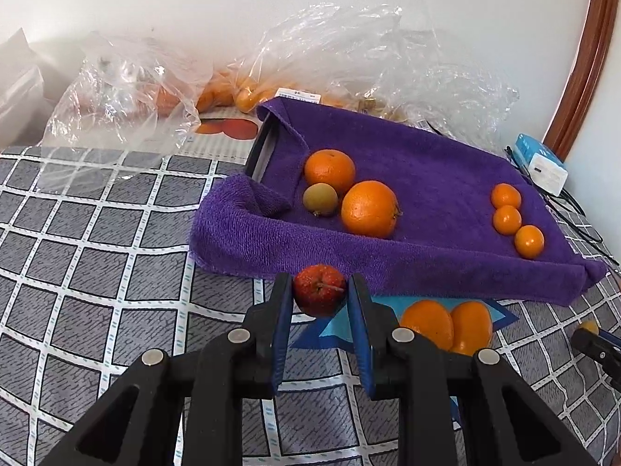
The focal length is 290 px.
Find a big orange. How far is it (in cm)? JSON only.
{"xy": [425, 316], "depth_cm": 13.9}
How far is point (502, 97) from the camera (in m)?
0.354
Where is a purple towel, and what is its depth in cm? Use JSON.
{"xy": [250, 228], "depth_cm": 15.1}
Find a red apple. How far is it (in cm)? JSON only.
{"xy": [319, 287], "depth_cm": 10.9}
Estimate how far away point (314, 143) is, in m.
0.298
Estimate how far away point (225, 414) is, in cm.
4.9
